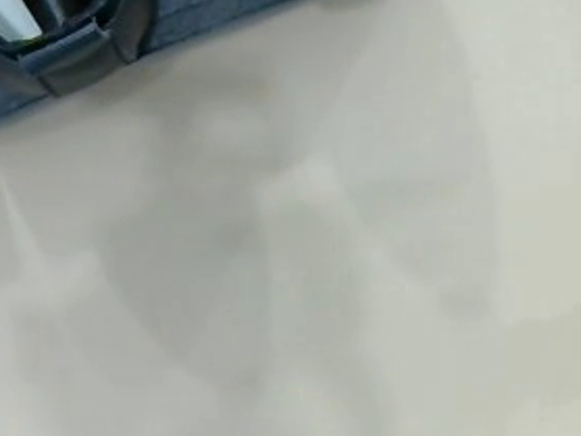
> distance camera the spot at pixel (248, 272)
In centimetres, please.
35.9 centimetres
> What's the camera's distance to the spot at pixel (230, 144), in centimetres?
35.4 centimetres
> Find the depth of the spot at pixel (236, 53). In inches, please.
13.8 inches
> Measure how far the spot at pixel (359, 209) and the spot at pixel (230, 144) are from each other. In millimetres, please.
68 millimetres
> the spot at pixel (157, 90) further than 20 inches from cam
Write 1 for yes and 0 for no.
0
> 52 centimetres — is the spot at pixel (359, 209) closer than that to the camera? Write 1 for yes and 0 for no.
1
